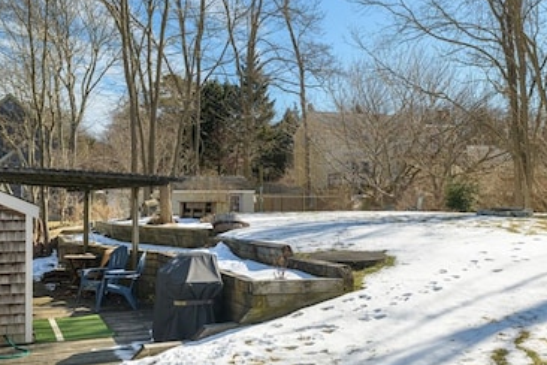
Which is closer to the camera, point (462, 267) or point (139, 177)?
point (462, 267)

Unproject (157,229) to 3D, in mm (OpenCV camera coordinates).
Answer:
(-2441, 997, 12439)

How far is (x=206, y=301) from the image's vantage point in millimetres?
6737

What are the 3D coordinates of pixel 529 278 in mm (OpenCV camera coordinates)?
(2770, 1042, 6265)

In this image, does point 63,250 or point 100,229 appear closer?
point 63,250

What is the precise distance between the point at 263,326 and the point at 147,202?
1644cm

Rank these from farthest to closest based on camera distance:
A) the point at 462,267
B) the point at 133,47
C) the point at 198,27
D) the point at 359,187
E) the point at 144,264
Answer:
1. the point at 359,187
2. the point at 198,27
3. the point at 133,47
4. the point at 144,264
5. the point at 462,267

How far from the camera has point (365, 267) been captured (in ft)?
23.9

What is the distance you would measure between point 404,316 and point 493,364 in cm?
129

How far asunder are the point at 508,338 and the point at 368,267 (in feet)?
8.93

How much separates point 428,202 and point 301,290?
52.0 feet

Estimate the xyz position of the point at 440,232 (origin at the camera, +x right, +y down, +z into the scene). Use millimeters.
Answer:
(2630, 791, 9180)

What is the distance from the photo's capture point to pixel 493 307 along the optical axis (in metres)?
5.46

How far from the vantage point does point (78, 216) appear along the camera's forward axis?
24062mm

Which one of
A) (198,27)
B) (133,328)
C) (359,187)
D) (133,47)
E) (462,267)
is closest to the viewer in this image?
(462,267)

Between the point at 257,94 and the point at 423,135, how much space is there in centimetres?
1029

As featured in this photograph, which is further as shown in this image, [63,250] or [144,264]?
[63,250]

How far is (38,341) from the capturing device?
7556 millimetres

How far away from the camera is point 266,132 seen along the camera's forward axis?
32622 millimetres

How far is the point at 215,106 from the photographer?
33.2 m

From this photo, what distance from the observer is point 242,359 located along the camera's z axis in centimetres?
472

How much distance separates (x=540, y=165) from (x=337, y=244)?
13772 mm

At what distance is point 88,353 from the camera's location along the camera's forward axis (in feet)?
22.6
